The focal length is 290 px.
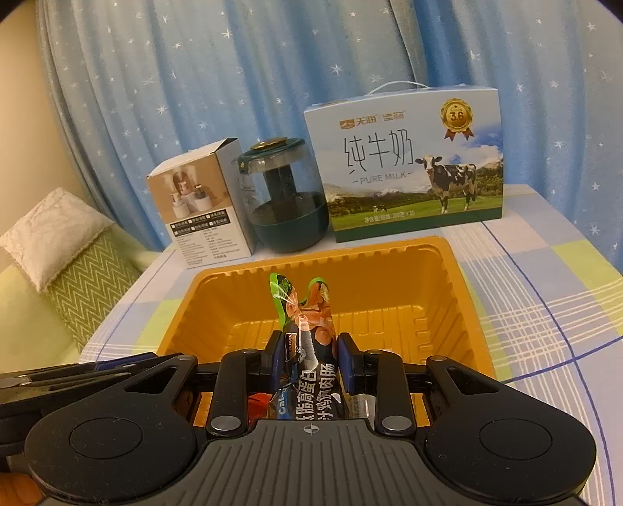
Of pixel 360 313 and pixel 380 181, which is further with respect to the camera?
pixel 380 181

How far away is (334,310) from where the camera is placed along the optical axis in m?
0.308

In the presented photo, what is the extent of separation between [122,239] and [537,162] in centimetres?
147.7

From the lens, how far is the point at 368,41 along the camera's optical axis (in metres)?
0.399

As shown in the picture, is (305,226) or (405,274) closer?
(405,274)

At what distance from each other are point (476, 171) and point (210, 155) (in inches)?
15.17

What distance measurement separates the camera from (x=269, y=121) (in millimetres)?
668

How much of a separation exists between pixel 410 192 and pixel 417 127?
9.4cm

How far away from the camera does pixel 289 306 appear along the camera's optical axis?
0.152 m

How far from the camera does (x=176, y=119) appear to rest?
750 millimetres

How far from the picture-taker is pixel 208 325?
301 mm

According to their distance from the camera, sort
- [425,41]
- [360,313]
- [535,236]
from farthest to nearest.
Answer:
1. [425,41]
2. [535,236]
3. [360,313]

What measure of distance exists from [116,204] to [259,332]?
48.83 inches

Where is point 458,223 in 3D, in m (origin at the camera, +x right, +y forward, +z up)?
(0.227, 0.401, 0.070)

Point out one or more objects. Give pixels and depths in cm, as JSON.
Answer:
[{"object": "sausage packet", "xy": [312, 343], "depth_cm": 13.1}, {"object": "orange tray", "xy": [448, 296], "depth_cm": 21.8}]

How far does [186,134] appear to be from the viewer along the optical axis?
0.782 m

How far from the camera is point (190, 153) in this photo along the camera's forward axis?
1.399 ft

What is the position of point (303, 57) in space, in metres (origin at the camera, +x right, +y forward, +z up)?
(-0.016, 0.543, 0.488)
